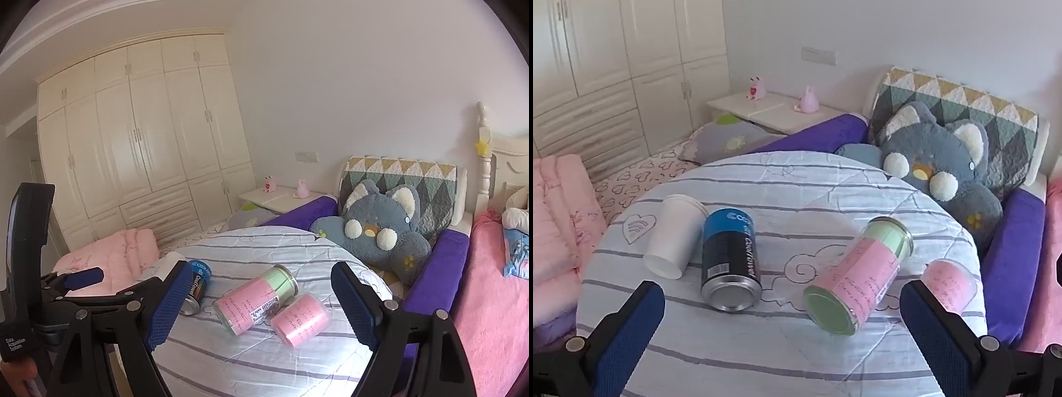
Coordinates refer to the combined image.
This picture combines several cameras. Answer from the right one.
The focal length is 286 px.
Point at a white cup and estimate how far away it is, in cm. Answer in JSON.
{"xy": [674, 234], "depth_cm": 33.1}
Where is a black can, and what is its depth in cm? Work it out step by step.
Location: (730, 259)
Edge pixels: (701, 260), (756, 260)
Span in pixels = 756 - 701 = 55 px
Physical span: about 6.0 cm
Depth = focal length * physical span / span in pixels = 286 * 6.0 / 55 = 31.2 cm
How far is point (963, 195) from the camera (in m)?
0.742
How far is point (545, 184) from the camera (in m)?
0.940
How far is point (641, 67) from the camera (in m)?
1.663
